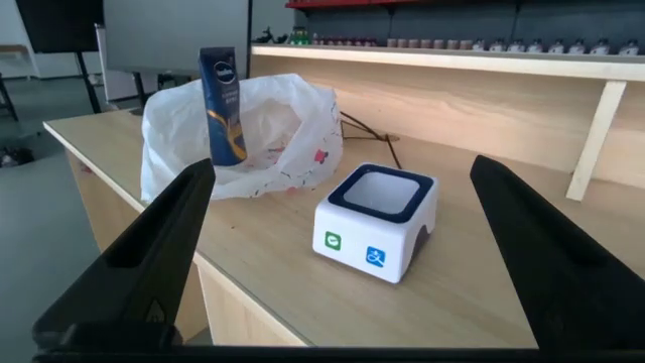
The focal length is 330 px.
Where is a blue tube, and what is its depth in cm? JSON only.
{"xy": [220, 82], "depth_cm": 46.8}
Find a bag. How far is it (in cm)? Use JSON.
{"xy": [289, 119], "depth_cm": 65.9}
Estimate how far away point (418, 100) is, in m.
0.661
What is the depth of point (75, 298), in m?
0.063
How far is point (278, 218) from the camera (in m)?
0.420
